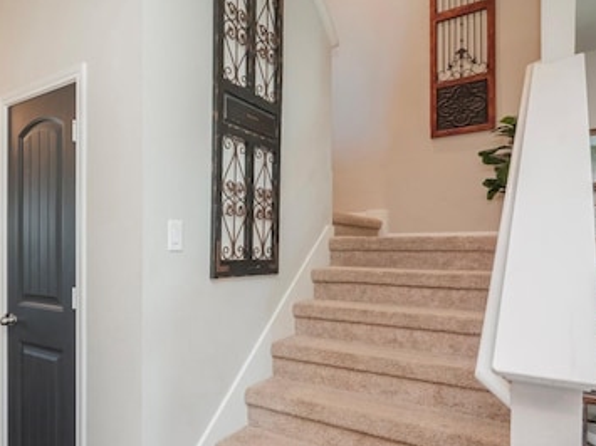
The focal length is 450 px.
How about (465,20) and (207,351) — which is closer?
(207,351)

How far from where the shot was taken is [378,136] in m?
4.19

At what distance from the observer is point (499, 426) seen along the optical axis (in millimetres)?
1778

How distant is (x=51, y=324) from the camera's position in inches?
74.4

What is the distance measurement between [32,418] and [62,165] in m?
1.24

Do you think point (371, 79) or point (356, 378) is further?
point (371, 79)

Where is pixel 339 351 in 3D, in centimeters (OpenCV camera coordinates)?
(18, 63, 219)

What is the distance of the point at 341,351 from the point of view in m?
2.19

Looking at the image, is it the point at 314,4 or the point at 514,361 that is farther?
the point at 314,4

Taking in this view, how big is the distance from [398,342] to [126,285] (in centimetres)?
134

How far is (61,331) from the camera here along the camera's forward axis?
6.08ft

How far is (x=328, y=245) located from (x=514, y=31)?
2150 mm

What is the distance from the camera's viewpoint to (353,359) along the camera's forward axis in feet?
7.02

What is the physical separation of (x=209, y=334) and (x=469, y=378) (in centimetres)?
108

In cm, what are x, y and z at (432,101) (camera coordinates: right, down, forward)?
(103, -96, 399)

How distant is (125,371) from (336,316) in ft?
3.90

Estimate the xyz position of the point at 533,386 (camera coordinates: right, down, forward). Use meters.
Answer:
(0.50, 0.36, 1.06)

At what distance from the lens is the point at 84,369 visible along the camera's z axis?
5.72ft

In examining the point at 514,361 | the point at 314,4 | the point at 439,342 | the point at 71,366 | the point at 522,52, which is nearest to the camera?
the point at 514,361

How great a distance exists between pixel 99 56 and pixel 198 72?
42cm

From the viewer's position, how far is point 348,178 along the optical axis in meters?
4.29

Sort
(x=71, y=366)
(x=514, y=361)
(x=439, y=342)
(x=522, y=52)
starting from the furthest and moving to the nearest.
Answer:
(x=522, y=52), (x=439, y=342), (x=71, y=366), (x=514, y=361)

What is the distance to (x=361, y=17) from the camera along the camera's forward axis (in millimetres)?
4323
